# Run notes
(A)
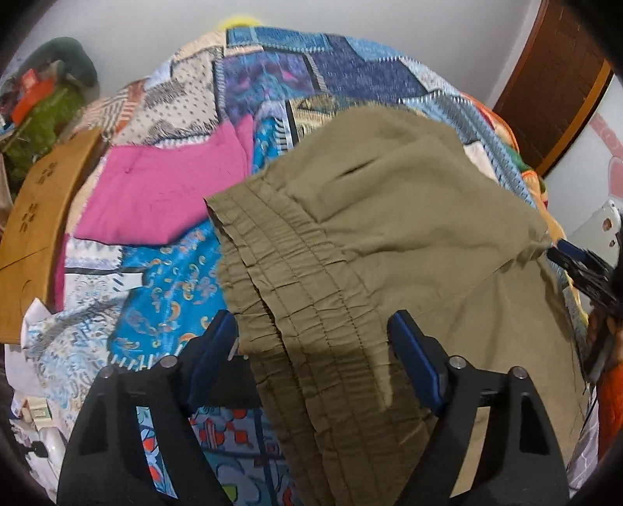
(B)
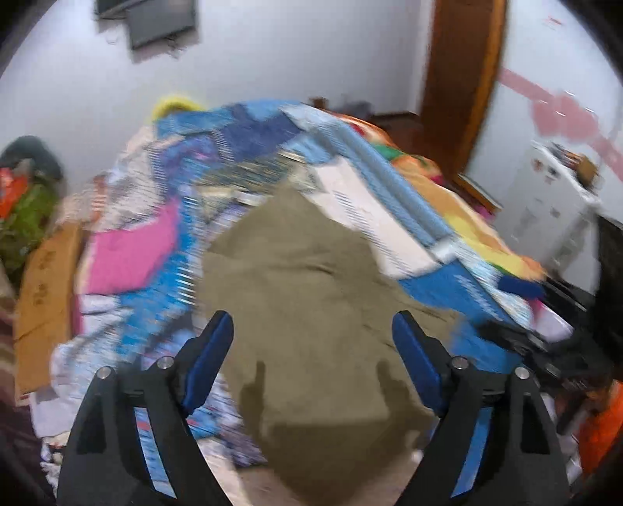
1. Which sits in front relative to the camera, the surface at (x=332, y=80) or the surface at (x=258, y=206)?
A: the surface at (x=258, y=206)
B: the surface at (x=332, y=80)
A: the surface at (x=258, y=206)
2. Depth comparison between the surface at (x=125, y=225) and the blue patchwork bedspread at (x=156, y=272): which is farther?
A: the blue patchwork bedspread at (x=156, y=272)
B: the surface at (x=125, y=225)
B: the surface at (x=125, y=225)
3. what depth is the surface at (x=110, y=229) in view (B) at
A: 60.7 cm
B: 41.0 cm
B: 41.0 cm
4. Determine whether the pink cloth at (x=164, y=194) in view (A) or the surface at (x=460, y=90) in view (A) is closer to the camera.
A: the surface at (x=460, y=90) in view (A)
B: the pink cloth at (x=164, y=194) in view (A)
B: the pink cloth at (x=164, y=194) in view (A)
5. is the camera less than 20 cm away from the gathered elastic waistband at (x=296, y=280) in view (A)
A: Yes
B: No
A: Yes
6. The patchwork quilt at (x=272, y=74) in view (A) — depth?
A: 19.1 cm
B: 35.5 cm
B: 35.5 cm
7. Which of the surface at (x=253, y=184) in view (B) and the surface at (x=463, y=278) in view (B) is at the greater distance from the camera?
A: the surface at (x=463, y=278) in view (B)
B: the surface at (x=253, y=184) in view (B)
B: the surface at (x=253, y=184) in view (B)
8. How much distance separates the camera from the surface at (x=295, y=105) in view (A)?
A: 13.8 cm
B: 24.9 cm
B: 24.9 cm
